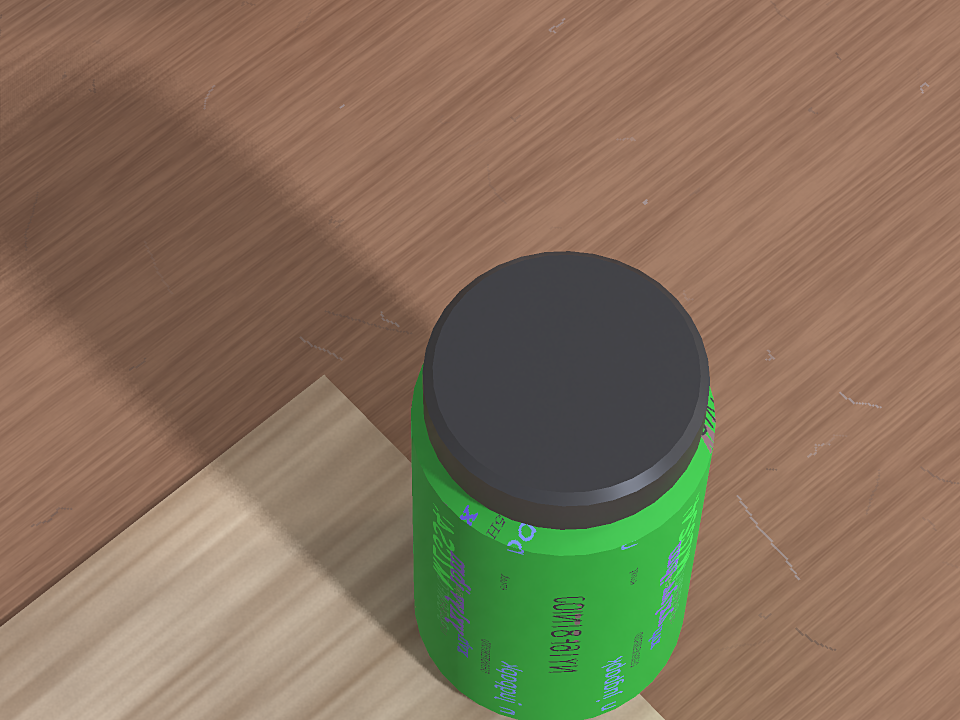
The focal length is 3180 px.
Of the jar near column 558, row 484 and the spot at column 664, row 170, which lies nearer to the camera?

That's the jar near column 558, row 484.

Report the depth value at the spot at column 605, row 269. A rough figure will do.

25 inches from the camera.

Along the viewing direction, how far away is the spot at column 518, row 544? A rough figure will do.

About 25 inches from the camera.

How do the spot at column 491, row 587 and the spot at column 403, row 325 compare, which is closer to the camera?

The spot at column 491, row 587 is closest.

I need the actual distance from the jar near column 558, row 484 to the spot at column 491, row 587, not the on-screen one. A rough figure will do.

Around 2 inches, point to point.

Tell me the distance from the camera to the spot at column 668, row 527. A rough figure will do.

Approximately 25 inches.

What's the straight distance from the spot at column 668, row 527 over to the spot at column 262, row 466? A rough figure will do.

I get 6 inches.

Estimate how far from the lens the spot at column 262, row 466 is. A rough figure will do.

Somewhere near 30 inches.

